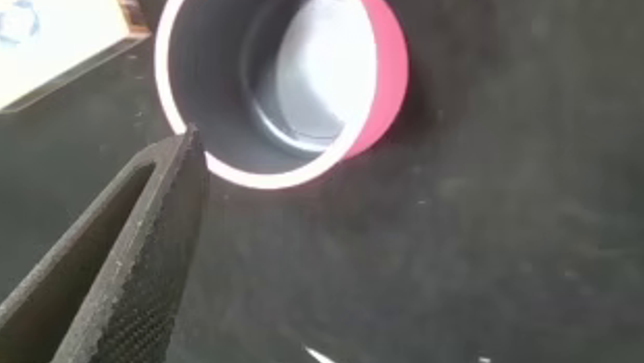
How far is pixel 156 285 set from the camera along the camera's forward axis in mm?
107

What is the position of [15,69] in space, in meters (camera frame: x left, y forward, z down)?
(0.146, 0.341, -0.054)

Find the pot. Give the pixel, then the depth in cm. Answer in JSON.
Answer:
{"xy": [279, 59], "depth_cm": 30.3}

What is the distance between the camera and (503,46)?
0.262 metres

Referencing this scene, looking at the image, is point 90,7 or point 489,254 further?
point 90,7

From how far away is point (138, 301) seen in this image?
0.326 feet

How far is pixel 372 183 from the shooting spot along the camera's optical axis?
0.294 m

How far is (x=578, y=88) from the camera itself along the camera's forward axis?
252 mm

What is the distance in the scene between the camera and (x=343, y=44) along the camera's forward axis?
29.0cm

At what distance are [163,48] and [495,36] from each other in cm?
12.8

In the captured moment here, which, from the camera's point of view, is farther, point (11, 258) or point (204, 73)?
point (11, 258)

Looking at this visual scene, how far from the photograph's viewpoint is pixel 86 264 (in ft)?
0.329

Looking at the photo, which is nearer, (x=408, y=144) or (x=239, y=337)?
(x=408, y=144)

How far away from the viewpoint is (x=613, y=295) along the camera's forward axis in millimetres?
259

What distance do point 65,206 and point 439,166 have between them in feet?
0.657

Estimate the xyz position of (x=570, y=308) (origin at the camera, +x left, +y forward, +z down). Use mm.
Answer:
(-102, 267, 52)

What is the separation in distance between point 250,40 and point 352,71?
0.049 m

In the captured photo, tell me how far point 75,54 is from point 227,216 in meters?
0.102
